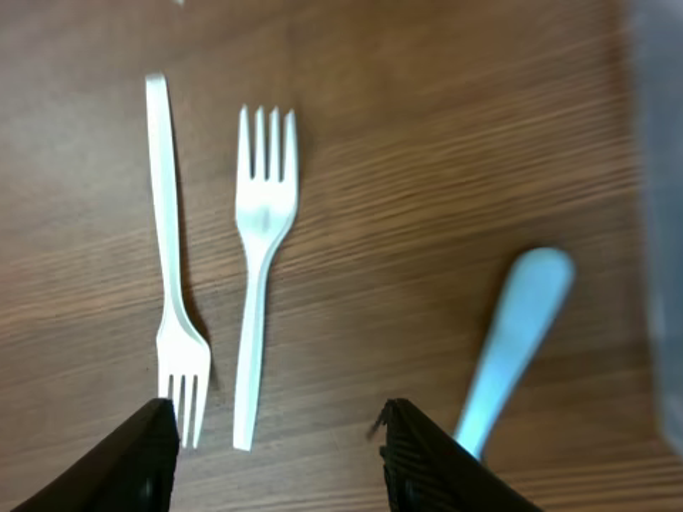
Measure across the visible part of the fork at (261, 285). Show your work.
Real size ≈ 15.6 cm
Opposite edges: (254, 432), (271, 112)
Apparent size = sqrt((271 - 254)^2 + (432 - 112)^2) = 320 px
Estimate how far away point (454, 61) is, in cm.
18.4
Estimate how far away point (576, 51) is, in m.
0.18
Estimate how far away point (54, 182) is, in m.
0.22
